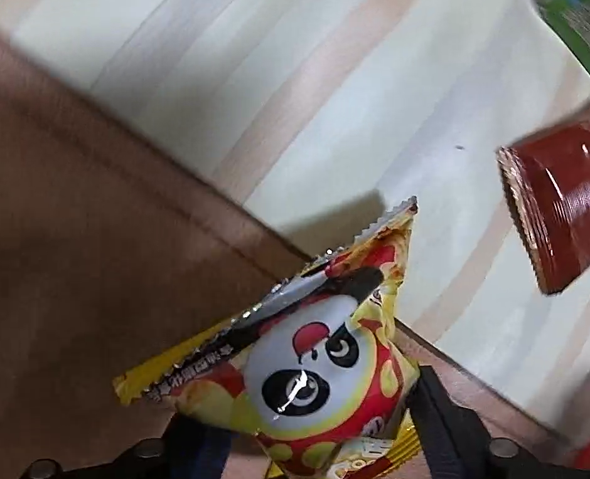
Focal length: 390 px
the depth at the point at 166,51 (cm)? 9.4
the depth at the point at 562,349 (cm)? 13.3
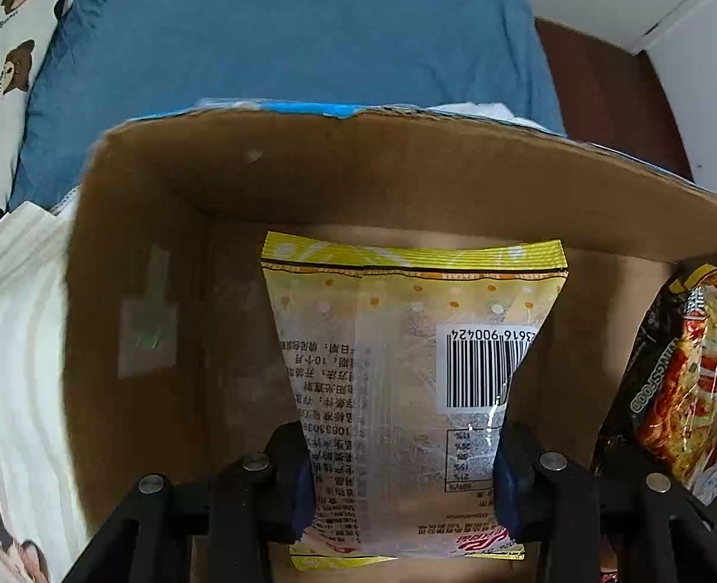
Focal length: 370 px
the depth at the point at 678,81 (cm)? 101.0
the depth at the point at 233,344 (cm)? 16.8
